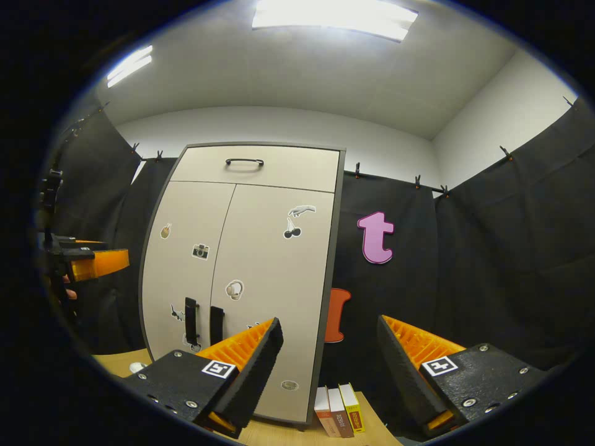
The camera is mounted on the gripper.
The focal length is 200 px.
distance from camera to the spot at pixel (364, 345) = 82.3 cm.
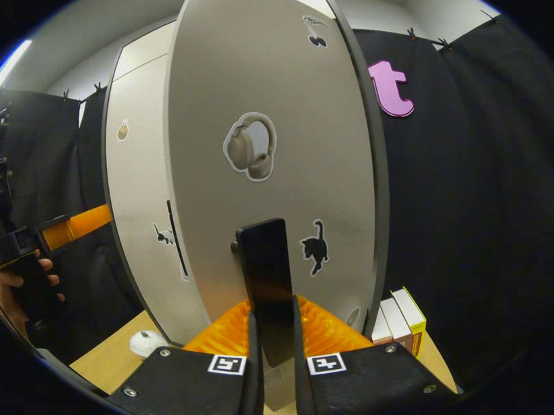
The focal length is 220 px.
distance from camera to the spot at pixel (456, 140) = 56.6 cm.
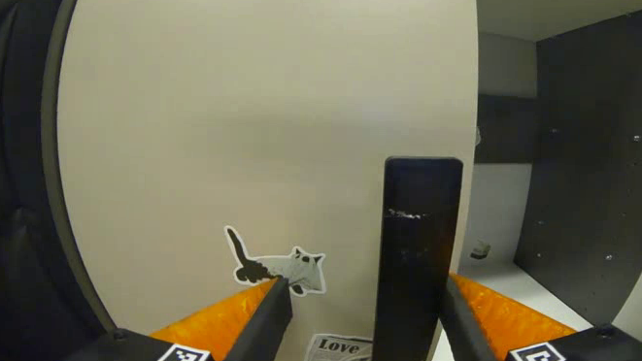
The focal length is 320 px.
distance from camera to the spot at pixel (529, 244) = 42.7 cm.
